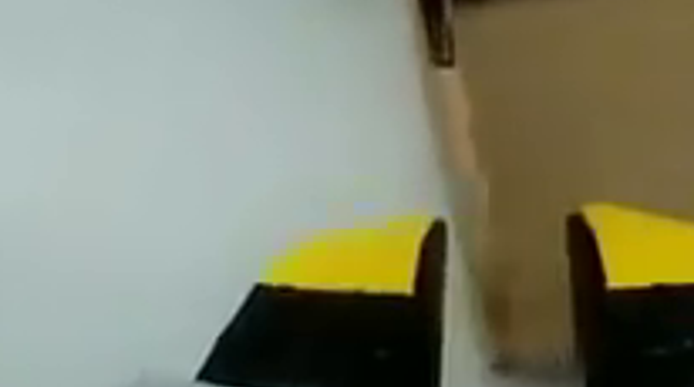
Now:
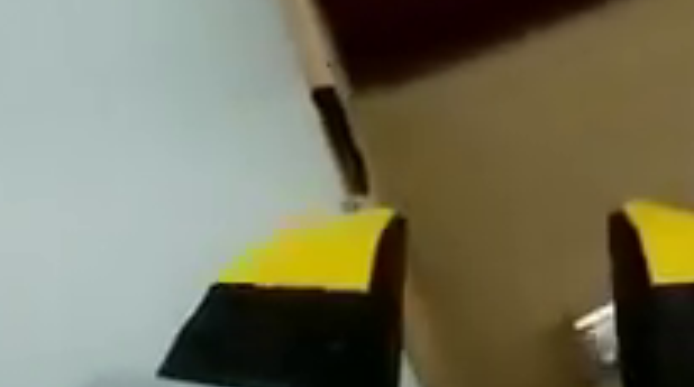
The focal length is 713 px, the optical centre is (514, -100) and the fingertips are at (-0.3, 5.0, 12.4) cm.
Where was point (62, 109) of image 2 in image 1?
out of view
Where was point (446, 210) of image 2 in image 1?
[520, 130]
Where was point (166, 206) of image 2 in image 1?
[244, 113]
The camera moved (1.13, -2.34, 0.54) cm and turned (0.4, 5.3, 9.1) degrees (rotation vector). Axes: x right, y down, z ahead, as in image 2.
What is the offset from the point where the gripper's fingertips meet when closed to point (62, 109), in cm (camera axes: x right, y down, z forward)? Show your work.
Match in image 1: out of view, so can't triangulate
Depth: about 23.0 cm
Right of the camera: about -17.7 cm
Down from the camera: about 8.2 cm
From the fingertips = (right, down, depth) - fingertips = (-17.7, 8.2, 23.0) - (-0.3, 5.0, 12.4) = (-17.4, 3.2, 10.6) cm
Between the fingers? no
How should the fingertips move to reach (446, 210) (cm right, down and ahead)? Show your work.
Match in image 1: (520, 130)
Lens distortion: too large to triangulate
Depth: about 21.7 cm
Right of the camera: about -2.2 cm
Down from the camera: about 10.1 cm
From the fingertips = (right, down, depth) - fingertips = (-2.2, 10.1, 21.7) - (-0.3, 5.0, 12.4) = (-1.9, 5.1, 9.3) cm
Between the fingers? no
